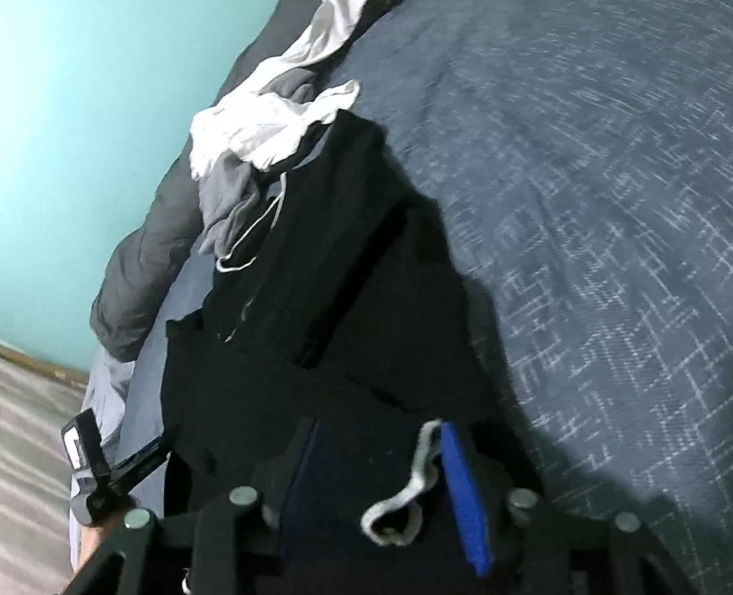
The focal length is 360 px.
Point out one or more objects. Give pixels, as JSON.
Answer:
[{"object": "teal wall", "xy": [39, 107]}]

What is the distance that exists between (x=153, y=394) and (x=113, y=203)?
85.4cm

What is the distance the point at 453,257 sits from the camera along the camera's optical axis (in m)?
0.197

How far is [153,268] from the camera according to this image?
964mm

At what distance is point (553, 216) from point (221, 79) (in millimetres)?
1148

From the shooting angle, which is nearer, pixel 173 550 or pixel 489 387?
pixel 173 550

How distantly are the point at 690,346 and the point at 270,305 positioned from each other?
296mm

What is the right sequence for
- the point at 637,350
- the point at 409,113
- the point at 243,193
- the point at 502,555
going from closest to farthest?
the point at 502,555
the point at 637,350
the point at 409,113
the point at 243,193

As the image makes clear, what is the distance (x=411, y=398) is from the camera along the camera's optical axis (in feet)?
0.531

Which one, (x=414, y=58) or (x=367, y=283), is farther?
(x=414, y=58)

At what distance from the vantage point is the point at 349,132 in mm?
337

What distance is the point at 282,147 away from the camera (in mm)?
579

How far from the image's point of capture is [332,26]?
640 millimetres

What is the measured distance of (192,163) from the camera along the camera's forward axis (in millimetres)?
768

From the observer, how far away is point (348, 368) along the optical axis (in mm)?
210

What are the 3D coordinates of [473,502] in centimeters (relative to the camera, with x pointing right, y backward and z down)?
(2.5, -7.3, 4.8)

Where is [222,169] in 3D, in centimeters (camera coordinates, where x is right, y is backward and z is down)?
(-26.0, -59.7, -23.8)

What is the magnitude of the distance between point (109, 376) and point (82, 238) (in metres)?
0.590
